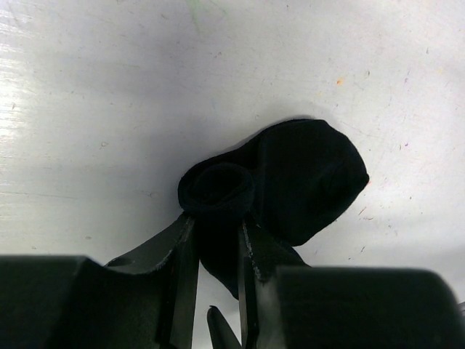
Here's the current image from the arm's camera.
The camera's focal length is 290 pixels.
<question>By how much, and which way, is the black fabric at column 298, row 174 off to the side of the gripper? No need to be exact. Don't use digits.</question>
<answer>forty-five millimetres right</answer>
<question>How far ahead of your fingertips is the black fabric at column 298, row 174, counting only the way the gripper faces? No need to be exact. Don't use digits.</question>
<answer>twenty-six millimetres</answer>
